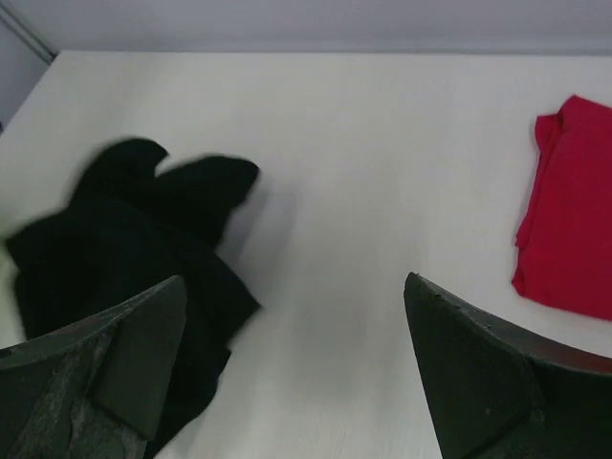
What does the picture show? A gripper's two dark fingers are above a pale surface with crumpled dark fabric on the left and folded fabric on the right.
In this picture, how far from the camera is the black shirt @ (143, 239)? 0.306 metres.
Find the distance between the red shirt @ (574, 220) and the camera. 0.345 metres.
Give me the depth of the spot at pixel (414, 171). 0.440 metres.
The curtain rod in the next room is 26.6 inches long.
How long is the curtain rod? The curtain rod is 26.6 inches long.
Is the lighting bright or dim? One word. Dim
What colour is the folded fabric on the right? The folded fabric on the right is red.
